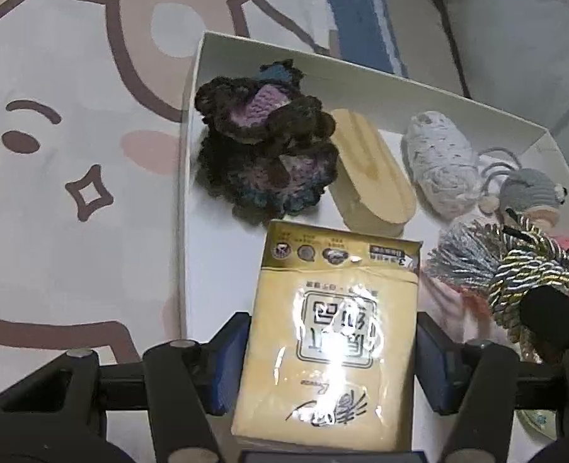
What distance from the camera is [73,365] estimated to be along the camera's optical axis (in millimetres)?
92

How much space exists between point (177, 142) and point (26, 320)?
0.455 ft

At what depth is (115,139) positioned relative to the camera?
263 millimetres

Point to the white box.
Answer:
(188,195)

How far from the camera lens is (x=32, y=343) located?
19.1cm

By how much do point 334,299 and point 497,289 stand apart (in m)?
0.081

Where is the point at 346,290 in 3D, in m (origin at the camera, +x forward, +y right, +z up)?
(0.137, 0.018, -0.017)

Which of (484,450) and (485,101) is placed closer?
(484,450)

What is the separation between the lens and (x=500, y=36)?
433 millimetres

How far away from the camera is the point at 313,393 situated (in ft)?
0.405

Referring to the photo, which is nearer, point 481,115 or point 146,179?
point 146,179

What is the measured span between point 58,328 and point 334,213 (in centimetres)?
17.3

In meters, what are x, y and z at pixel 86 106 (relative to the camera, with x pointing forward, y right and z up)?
(0.263, -0.123, 0.074)

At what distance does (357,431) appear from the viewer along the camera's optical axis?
118 millimetres

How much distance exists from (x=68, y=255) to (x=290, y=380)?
0.148 meters

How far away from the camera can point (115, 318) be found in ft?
0.701

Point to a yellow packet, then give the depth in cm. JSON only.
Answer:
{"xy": [330, 337], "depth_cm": 13.1}

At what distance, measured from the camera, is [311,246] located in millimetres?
146

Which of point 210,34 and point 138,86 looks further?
point 138,86
